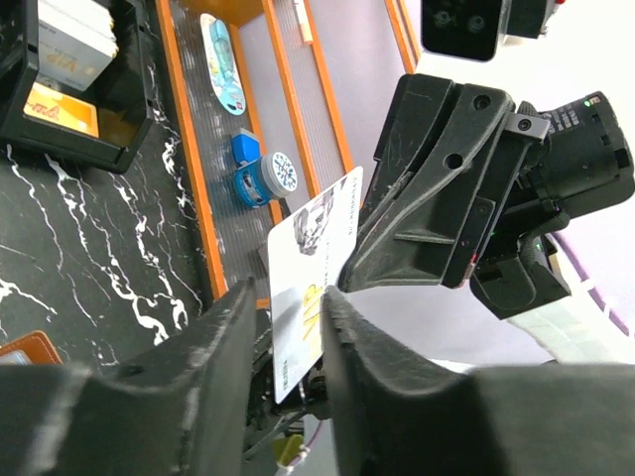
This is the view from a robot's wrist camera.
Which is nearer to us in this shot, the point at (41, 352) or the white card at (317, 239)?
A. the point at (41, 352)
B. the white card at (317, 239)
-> B.
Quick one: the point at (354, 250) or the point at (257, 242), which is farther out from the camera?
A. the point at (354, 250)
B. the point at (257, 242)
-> B.
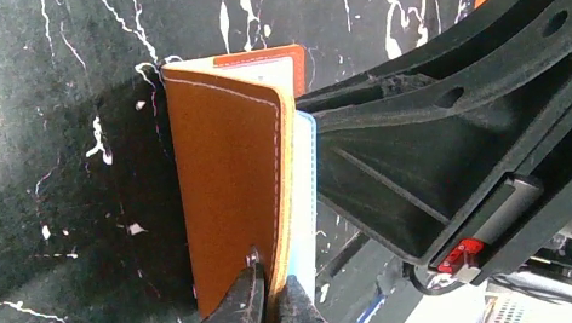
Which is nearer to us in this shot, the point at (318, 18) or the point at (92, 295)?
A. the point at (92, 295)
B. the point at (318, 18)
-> A.
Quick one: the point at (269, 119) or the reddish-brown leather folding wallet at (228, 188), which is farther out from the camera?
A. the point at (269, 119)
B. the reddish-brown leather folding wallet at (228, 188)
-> B.
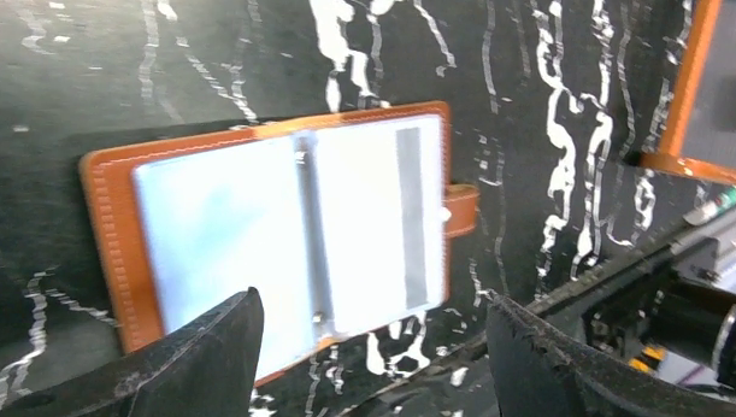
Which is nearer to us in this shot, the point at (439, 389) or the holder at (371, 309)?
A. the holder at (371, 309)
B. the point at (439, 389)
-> A.
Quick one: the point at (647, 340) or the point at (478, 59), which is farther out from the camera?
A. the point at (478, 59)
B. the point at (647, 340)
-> B.
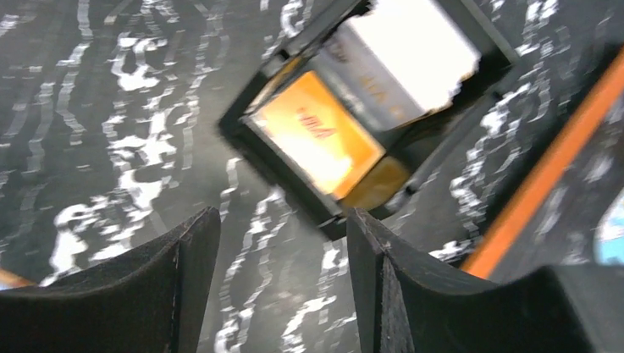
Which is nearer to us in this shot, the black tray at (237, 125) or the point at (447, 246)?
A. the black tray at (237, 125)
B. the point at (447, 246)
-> A.
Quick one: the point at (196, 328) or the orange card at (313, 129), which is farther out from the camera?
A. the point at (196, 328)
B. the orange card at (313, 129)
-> B.
